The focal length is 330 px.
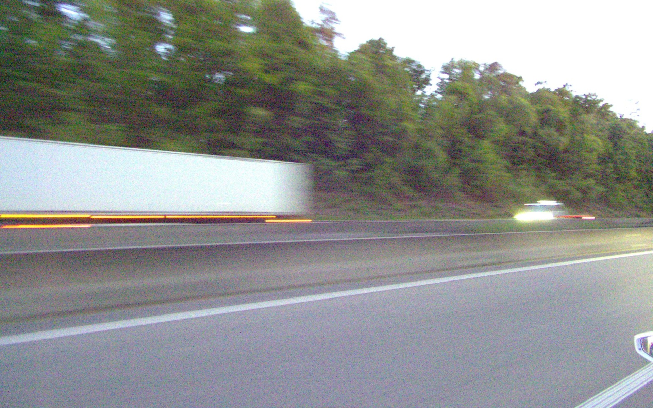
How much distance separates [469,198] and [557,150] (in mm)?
33011

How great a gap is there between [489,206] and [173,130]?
44251 millimetres

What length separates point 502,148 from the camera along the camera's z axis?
62.5 m

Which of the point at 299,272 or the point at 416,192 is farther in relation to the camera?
the point at 416,192

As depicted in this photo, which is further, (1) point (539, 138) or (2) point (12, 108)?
(1) point (539, 138)

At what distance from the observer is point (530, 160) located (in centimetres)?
6639

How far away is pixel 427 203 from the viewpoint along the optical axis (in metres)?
44.3

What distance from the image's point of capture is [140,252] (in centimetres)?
494

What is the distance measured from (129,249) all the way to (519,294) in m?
6.95

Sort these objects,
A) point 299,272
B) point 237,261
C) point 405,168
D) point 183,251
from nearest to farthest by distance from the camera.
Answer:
point 183,251 → point 237,261 → point 299,272 → point 405,168

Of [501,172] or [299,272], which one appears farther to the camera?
[501,172]

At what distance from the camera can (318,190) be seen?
64.0 feet

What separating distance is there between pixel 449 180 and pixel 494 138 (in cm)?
1547

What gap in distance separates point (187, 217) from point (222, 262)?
38.7ft

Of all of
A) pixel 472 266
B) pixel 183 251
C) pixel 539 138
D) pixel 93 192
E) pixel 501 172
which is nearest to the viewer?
pixel 183 251

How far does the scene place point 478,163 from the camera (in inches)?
2300

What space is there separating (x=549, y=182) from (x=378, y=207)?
46.5 metres

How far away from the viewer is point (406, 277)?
23.8 feet

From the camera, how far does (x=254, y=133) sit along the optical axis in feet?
136

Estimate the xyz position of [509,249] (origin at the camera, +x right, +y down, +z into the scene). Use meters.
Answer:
(5.21, 1.19, 9.63)

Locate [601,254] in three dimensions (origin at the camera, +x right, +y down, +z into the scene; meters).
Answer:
(9.41, 1.61, 11.55)

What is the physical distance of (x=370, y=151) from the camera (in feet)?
143

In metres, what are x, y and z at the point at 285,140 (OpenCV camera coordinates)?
(-4.88, -7.06, 37.53)
